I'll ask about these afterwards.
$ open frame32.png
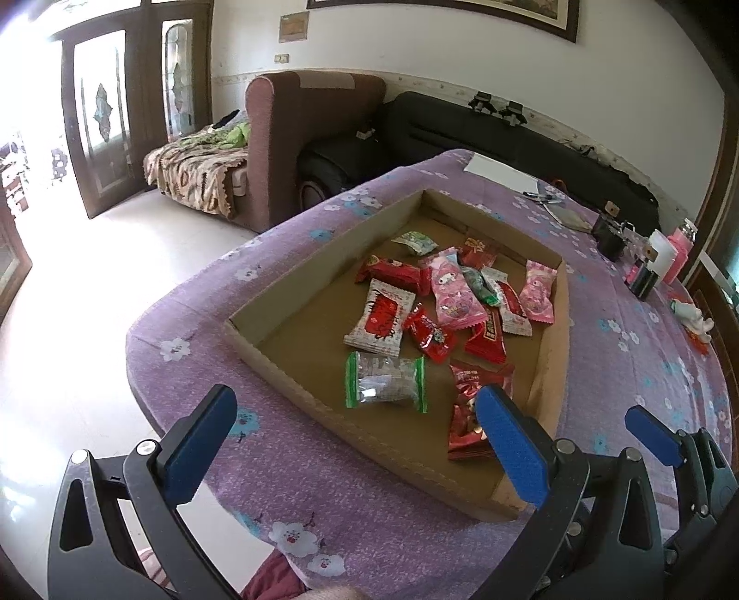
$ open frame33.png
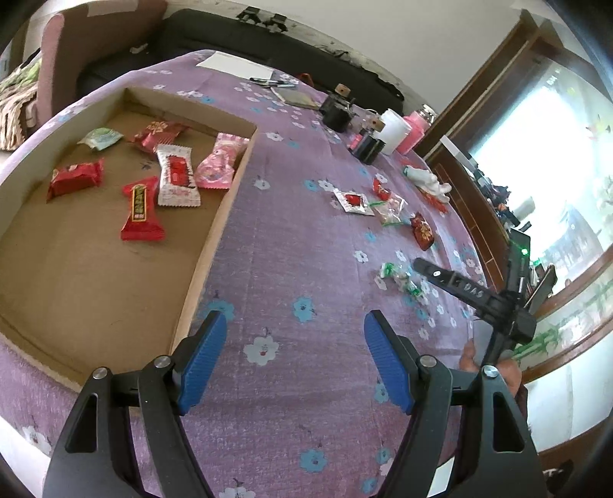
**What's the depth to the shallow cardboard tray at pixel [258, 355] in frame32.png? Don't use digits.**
One hundred forty-three millimetres

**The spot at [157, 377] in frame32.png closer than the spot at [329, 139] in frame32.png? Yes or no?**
Yes

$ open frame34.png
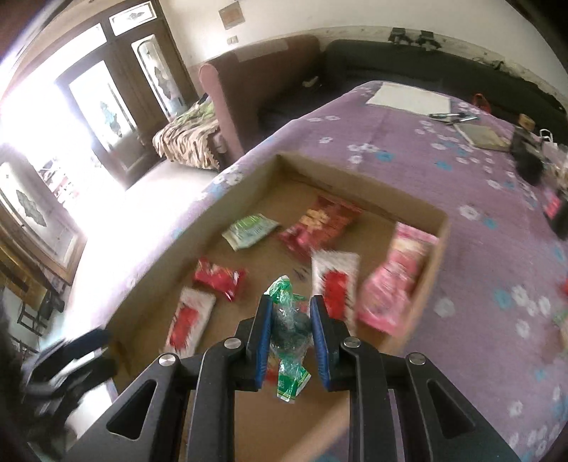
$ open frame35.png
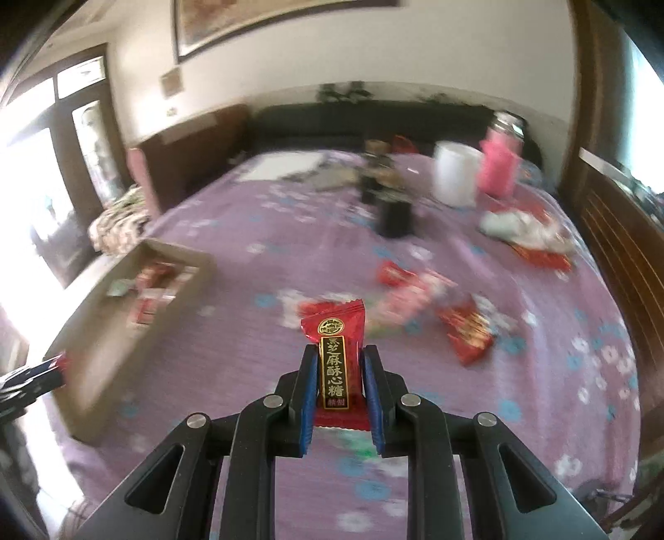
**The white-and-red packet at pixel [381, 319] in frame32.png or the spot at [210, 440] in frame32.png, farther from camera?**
The white-and-red packet at pixel [381, 319] in frame32.png

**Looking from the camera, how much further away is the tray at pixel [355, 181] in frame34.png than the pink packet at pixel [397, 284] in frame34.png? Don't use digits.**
Fifty-one millimetres

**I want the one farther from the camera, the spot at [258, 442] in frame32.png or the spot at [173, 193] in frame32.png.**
The spot at [173, 193] in frame32.png

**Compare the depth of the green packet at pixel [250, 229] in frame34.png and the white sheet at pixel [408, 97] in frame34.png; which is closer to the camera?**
The green packet

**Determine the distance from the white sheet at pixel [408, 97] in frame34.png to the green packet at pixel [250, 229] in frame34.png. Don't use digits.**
Four hundred eighty-five millimetres

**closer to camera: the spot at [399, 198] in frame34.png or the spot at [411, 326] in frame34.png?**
The spot at [411, 326] in frame34.png

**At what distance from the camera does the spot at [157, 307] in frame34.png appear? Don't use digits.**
One hundred ninety-five millimetres

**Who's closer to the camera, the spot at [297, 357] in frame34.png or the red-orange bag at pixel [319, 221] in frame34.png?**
The spot at [297, 357] in frame34.png

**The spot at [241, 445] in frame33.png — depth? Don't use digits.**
One hundred nine millimetres

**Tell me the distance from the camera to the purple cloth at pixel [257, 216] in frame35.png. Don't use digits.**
Four hundred twenty-five millimetres

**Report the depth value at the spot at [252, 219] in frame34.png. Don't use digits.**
Two hundred twelve millimetres

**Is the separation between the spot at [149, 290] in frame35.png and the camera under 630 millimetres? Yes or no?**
Yes

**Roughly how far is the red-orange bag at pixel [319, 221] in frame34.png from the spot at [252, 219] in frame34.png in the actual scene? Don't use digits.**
Sixty-six millimetres

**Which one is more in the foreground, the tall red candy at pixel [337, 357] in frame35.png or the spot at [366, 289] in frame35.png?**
The tall red candy at pixel [337, 357] in frame35.png

